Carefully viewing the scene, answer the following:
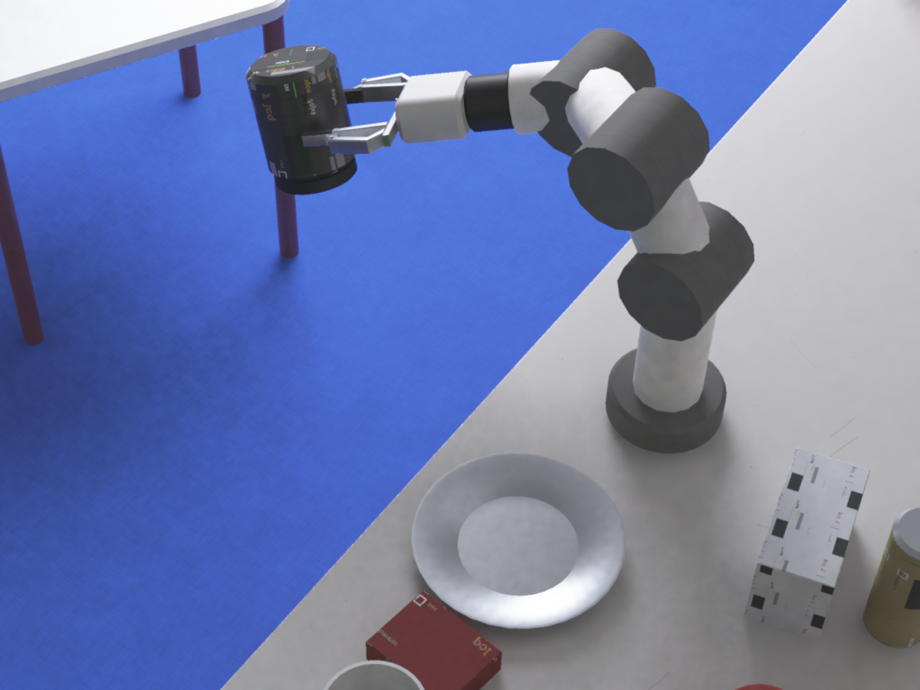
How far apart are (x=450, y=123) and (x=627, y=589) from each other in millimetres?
443

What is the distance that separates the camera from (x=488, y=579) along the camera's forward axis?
1.57m

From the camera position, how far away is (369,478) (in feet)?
7.84

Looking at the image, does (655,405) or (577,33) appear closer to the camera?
(655,405)

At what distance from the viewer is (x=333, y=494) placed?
237.2cm

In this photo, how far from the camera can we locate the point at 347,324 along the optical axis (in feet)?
8.41

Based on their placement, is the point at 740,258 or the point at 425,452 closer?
the point at 740,258

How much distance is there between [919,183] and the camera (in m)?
1.90

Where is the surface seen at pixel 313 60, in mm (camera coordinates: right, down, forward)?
(-133, -259, 1690)

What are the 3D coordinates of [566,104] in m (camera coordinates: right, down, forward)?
(0.093, -0.211, 1.627)

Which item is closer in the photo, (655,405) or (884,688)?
(884,688)

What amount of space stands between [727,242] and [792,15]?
1.59 m

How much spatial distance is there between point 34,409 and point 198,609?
39.4 cm

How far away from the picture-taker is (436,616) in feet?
4.96

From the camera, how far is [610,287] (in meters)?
1.80

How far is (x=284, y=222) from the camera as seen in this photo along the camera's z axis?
2.59 meters

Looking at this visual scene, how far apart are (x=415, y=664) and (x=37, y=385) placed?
3.768ft

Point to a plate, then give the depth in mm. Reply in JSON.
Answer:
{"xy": [518, 540], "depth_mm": 1594}
